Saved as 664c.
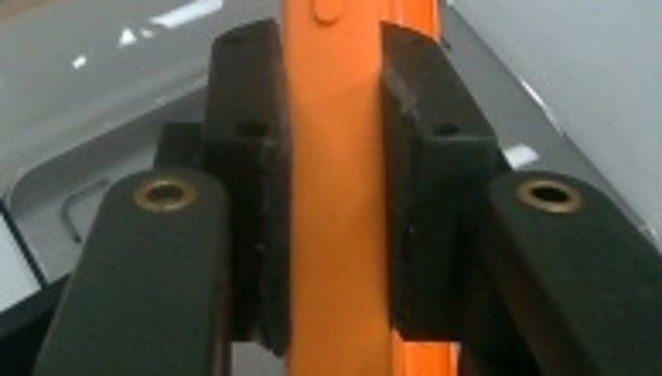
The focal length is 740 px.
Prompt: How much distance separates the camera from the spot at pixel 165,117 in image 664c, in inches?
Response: Around 11.6 inches.

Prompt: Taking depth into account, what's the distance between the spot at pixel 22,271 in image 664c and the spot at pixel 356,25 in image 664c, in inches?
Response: Around 8.1 inches.

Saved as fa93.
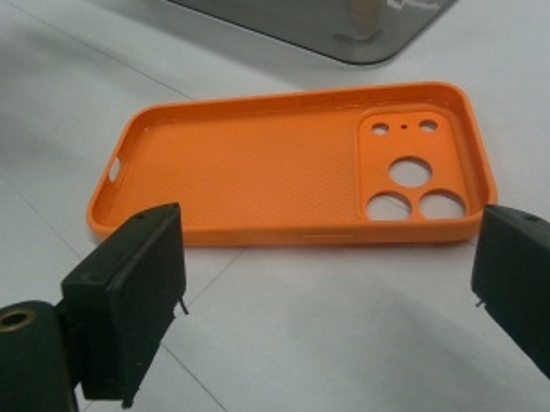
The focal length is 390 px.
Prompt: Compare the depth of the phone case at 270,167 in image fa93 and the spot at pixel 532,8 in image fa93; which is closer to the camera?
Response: The phone case at 270,167 in image fa93.

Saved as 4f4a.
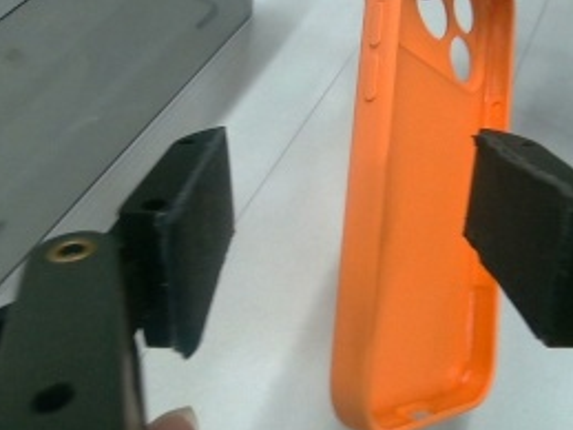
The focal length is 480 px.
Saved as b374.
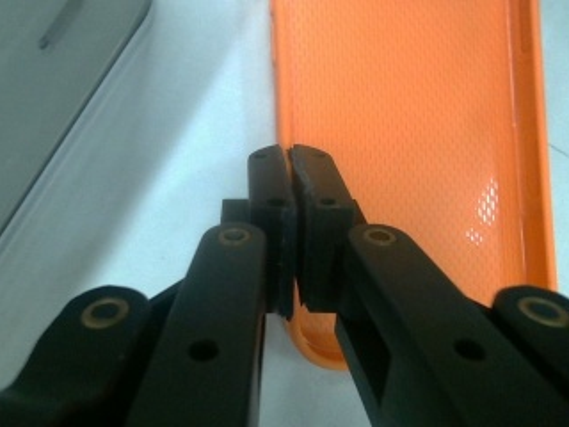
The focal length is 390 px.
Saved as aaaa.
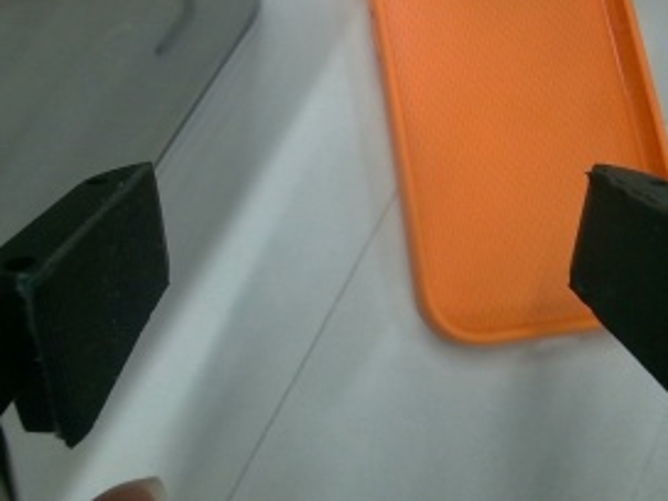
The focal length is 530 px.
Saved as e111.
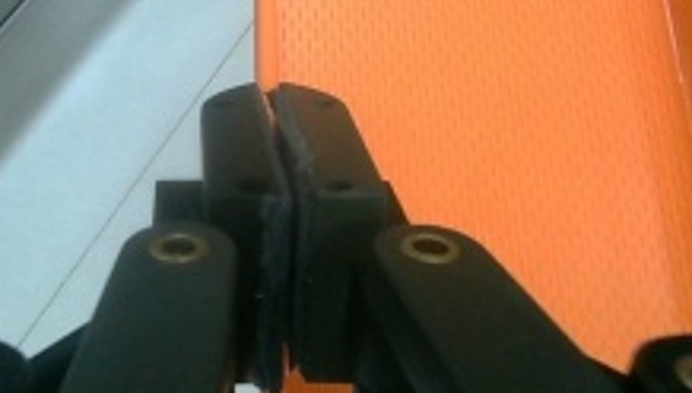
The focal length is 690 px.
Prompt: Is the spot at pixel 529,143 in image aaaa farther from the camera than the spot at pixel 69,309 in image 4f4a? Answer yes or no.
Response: Yes.

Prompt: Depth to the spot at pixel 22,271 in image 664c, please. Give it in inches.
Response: Around 10.2 inches.

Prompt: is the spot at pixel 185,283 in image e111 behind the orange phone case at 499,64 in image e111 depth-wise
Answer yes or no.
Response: No.

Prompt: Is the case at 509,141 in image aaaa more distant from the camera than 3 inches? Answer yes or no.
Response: Yes.

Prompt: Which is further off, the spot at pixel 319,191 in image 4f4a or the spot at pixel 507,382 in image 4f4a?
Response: The spot at pixel 319,191 in image 4f4a.

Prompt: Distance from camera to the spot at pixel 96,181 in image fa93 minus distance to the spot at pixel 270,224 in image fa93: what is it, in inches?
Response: Around 1.7 inches.

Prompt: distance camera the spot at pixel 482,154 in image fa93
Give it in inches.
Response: Around 5.7 inches.

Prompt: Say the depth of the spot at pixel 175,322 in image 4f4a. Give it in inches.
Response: Around 3.3 inches.

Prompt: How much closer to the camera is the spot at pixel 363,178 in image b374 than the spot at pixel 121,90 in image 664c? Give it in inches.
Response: 7.6 inches.

